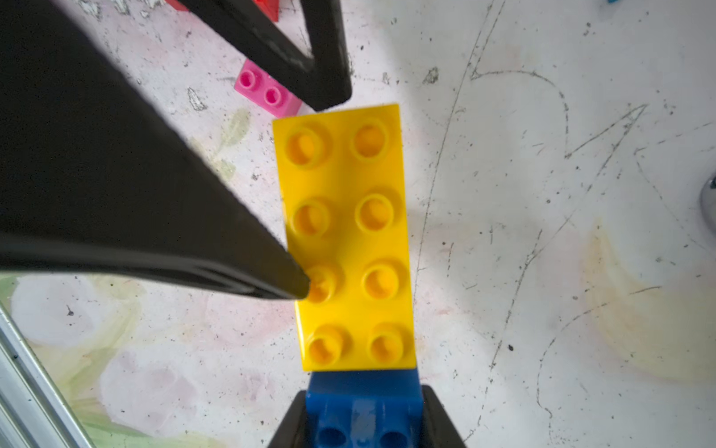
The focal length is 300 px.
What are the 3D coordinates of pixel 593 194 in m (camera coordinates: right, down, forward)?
(0.143, -0.016, 0.182)

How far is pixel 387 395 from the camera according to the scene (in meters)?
0.079

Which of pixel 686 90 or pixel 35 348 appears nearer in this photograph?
pixel 686 90

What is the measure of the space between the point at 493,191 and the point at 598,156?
0.063m

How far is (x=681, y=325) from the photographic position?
0.612 feet

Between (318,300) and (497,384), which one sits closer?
(318,300)

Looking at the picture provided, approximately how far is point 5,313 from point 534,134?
0.385 metres

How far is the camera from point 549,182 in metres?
0.183

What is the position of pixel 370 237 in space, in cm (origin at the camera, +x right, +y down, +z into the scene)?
(0.3, 0.3, 7.6)

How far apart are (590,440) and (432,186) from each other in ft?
0.645

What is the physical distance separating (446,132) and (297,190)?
135 mm

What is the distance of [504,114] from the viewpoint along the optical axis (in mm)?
180

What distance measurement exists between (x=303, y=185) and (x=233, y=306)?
0.533 feet

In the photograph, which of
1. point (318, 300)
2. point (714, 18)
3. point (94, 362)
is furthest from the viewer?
point (94, 362)

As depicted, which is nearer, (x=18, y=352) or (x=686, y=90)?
(x=686, y=90)

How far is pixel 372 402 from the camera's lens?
0.259 ft

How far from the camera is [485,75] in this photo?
0.179 m

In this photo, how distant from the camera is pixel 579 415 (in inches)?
7.81

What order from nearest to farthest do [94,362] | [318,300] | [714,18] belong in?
1. [318,300]
2. [714,18]
3. [94,362]

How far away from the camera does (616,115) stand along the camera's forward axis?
176 mm

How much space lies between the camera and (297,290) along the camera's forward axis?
0.067 meters

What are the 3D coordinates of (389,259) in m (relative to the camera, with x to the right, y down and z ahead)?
(0.008, 0.008, 0.076)

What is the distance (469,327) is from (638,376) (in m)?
0.114
